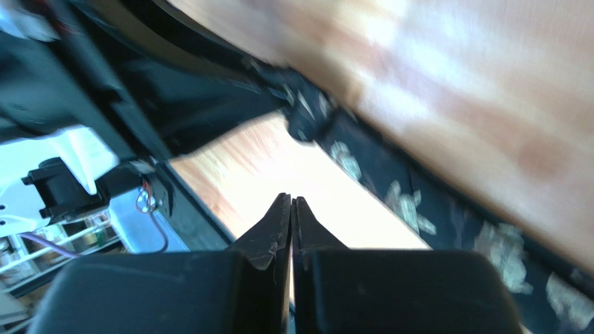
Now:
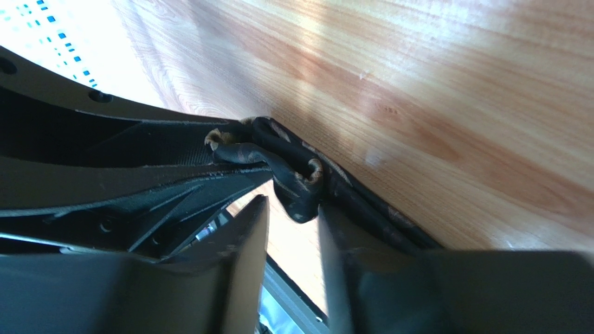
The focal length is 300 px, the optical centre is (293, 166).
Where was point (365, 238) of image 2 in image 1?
on the gripper
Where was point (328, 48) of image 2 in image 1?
[346, 14]
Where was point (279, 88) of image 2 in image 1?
[296, 46]
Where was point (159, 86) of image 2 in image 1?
hidden
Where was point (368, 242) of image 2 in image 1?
on the gripper
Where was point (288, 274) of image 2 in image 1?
hidden
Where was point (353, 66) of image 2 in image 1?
[362, 27]
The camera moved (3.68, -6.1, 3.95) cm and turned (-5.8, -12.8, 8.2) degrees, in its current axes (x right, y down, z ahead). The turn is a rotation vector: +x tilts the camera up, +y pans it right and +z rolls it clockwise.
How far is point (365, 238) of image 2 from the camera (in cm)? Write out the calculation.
In image 1: it moves with the camera, so can't triangulate
Depth by eye ≈ 9.0 cm
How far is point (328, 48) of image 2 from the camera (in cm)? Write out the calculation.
In image 1: (346, 14)
Lens distortion: small
Corrected for the turn = (346, 14) rotated by (5.8, 12.8, -8.2) degrees = (397, -50)
Parallax in y = -50 − 48 = -98 px
Pixels from centre = -50 − 166 = -216 px
Depth = (focal length × move down − pixels from centre × move ahead) / parallax = (300 × (-6.1) − (-216) × 3.95) / (-98) = (-1830 − (-853.2)) / (-98) = -976.8 / (-98) = 10.0 cm
